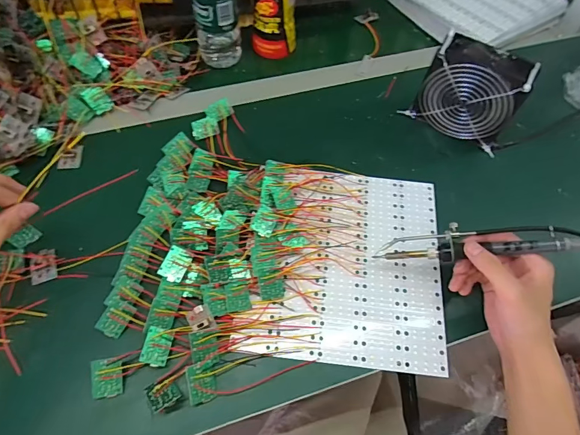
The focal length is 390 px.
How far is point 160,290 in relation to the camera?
1.354 feet

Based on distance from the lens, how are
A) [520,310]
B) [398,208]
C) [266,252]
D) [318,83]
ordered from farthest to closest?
[318,83] → [398,208] → [266,252] → [520,310]

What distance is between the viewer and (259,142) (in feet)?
1.739

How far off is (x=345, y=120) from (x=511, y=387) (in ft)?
1.247

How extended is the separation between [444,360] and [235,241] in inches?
10.18

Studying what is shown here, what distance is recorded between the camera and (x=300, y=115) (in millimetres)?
555

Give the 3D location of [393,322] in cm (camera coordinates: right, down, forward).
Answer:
(11.4, 11.6, 42.4)

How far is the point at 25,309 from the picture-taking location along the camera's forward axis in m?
0.407

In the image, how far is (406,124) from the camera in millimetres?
554

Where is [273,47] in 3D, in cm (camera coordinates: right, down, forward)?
(-2.6, -26.9, 61.3)

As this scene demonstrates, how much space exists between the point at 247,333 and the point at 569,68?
2.130 ft

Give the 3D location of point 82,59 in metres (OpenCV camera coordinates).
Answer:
(-0.281, -0.214, 0.522)

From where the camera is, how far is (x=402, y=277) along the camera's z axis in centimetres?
44.8

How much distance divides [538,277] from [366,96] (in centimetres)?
34.2

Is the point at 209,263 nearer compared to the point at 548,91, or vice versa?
the point at 209,263

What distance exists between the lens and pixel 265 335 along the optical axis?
0.411 m

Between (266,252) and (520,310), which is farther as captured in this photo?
(266,252)

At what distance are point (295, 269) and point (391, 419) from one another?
13.66 inches

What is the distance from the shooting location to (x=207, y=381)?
38.0cm

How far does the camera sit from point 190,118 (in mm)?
549

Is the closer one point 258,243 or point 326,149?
point 258,243

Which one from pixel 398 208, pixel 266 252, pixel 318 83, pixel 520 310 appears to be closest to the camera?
pixel 520 310

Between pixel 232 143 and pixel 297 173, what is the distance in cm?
9.8
